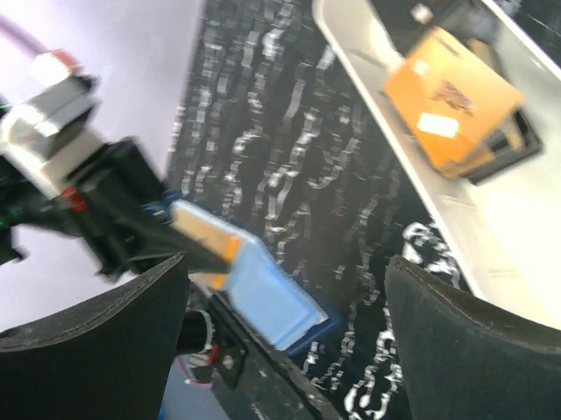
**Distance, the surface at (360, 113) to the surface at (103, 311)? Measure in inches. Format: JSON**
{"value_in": 13.9}

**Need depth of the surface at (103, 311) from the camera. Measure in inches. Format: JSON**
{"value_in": 3.5}

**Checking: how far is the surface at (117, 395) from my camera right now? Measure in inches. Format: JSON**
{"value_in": 3.5}

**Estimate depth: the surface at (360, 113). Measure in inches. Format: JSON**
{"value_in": 15.5}

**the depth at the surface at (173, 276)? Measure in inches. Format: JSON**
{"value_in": 5.1}

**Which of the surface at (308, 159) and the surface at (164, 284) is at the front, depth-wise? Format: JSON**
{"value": "surface at (164, 284)"}

